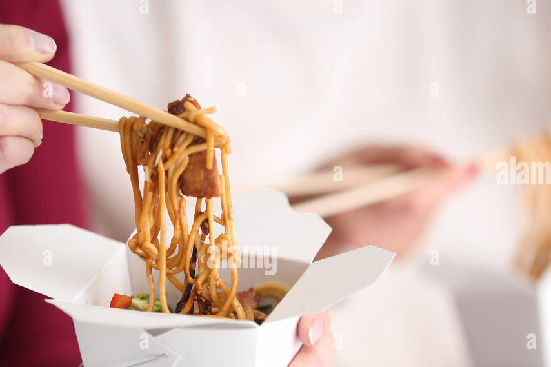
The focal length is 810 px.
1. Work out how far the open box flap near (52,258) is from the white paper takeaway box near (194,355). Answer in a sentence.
Measured point to point, the open box flap near (52,258) and the white paper takeaway box near (194,355) are 0.098 meters apart.
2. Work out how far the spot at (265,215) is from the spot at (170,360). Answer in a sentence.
Measured point to point, the spot at (265,215) and the spot at (170,360) are 0.123 meters apart.
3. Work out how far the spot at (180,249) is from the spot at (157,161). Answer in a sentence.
Measured point to point, the spot at (180,249) and the spot at (157,161) are 0.052 meters apart.
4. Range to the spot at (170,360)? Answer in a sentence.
The photo places the spot at (170,360) at a depth of 0.380 meters.
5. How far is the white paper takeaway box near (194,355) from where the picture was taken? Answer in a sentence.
The range from the camera to the white paper takeaway box near (194,355) is 0.379 meters.
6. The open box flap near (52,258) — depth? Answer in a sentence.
Measured from the camera, the open box flap near (52,258) is 0.420 meters away.
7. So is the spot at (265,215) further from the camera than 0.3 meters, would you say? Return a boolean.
true
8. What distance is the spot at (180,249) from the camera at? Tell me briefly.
The spot at (180,249) is at a depth of 0.430 meters.
